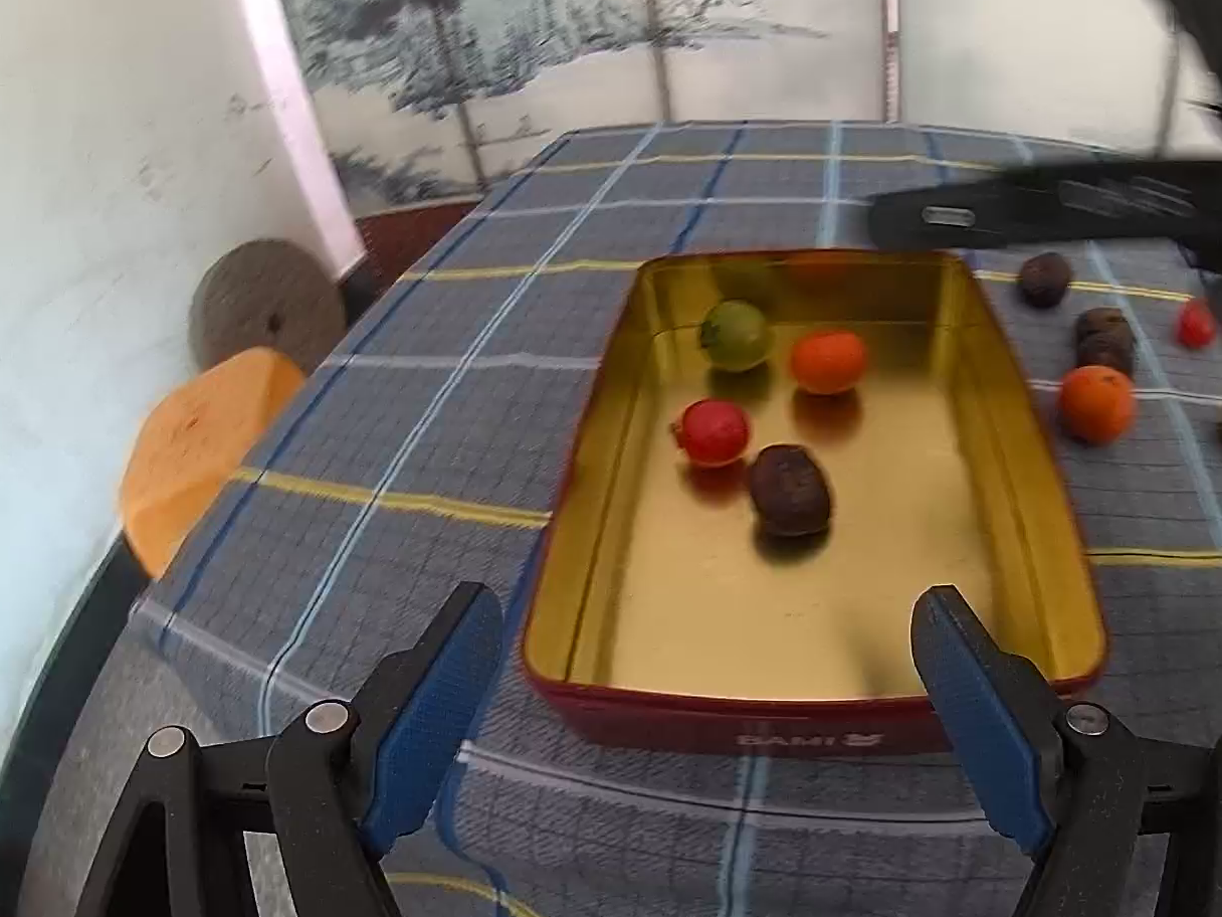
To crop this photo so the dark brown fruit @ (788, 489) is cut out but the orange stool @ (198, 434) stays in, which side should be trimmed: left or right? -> right
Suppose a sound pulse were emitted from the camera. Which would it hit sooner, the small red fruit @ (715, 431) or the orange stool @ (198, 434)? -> the small red fruit
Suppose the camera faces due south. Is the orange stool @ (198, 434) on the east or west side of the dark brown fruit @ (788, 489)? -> east
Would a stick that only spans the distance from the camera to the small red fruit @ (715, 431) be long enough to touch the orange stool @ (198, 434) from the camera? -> no
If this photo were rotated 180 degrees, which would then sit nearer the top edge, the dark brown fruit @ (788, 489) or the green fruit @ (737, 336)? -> the dark brown fruit
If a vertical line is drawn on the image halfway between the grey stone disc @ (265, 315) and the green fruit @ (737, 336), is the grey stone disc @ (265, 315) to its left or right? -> left
